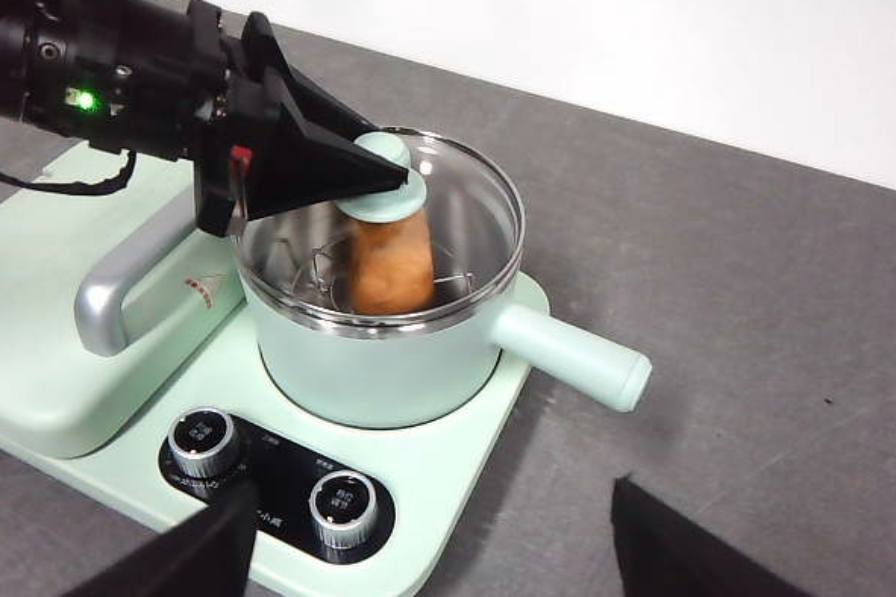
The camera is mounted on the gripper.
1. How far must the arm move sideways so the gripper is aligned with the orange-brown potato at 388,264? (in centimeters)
2.4 cm to the left
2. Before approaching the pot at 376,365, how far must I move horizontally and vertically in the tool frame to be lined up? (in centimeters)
2.9 cm to the left and 6.3 cm down
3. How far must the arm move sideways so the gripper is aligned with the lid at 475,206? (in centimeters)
2.4 cm to the right
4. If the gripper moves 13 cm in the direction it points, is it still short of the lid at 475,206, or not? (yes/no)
yes
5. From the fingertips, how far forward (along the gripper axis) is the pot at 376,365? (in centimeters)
20.9 cm
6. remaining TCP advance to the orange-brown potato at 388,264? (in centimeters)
24.7 cm
